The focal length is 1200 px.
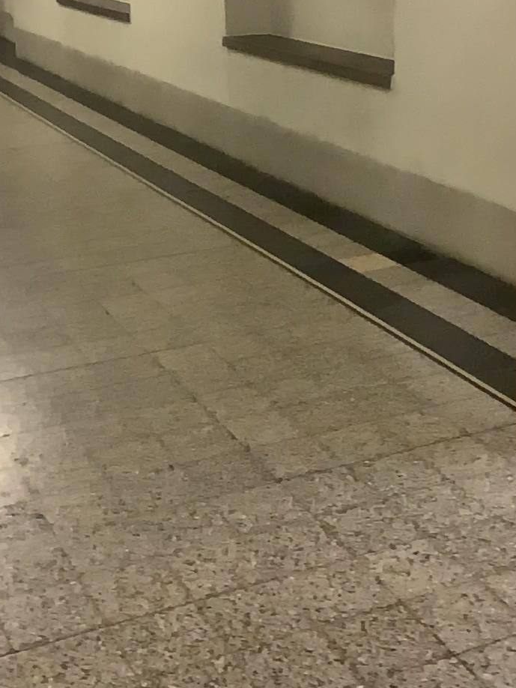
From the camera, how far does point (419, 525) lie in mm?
2959

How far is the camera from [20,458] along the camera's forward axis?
3327 millimetres

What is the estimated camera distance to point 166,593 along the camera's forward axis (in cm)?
271

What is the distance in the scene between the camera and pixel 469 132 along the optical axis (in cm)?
466

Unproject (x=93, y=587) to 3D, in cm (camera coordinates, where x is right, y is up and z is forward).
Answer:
(-37, -54, 273)

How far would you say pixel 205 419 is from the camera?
11.6ft

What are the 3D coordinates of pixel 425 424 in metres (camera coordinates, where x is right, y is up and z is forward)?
(0.48, -0.23, 3.47)

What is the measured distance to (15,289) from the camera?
4.55 m

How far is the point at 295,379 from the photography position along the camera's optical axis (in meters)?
3.80

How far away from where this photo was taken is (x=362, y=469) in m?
3.24

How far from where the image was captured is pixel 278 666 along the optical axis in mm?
2463
